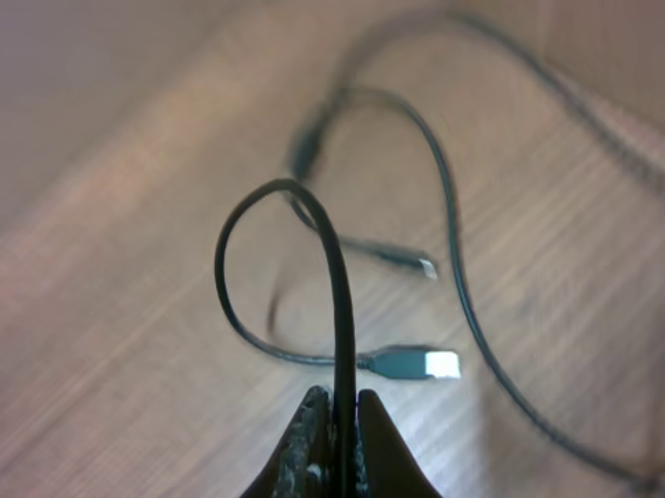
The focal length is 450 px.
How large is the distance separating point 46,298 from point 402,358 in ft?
0.845

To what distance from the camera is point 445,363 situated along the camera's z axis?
223mm

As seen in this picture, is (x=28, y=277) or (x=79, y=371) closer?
(x=79, y=371)

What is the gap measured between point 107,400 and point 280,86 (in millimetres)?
237

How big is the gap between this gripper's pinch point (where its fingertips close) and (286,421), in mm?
159

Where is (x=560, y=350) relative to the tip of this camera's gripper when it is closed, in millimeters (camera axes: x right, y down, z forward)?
(104, 14, 113)

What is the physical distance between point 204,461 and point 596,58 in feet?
0.996

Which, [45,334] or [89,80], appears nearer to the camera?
[45,334]

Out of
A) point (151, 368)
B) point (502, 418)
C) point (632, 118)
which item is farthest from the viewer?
point (151, 368)

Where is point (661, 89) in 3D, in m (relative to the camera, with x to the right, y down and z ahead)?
(0.164, -0.080, 0.214)

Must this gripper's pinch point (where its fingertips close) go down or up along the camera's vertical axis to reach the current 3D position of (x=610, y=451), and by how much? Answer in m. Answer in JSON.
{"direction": "down", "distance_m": 0.054}

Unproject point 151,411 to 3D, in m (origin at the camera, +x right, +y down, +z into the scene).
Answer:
(-0.106, 0.096, 0.268)

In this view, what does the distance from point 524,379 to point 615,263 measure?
7.3cm

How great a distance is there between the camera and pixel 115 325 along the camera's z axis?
0.976 feet

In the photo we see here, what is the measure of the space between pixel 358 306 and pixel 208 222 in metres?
0.121

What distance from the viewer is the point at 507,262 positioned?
23.0 centimetres

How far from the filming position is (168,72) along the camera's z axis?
365 millimetres

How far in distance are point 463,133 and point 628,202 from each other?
0.314 ft

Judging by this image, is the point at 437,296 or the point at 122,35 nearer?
the point at 437,296

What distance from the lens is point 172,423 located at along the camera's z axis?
26.1 centimetres

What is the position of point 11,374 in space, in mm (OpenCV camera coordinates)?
(-217, 85, 312)

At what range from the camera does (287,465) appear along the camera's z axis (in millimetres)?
63

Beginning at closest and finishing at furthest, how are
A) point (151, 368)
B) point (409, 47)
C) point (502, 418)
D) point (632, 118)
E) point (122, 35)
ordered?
point (502, 418), point (632, 118), point (151, 368), point (409, 47), point (122, 35)

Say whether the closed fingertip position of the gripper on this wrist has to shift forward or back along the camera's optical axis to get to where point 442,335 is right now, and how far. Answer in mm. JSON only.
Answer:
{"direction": "forward", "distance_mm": 133}

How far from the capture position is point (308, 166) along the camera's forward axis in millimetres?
291

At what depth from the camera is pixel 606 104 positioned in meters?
0.241

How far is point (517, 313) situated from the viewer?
22.0 cm
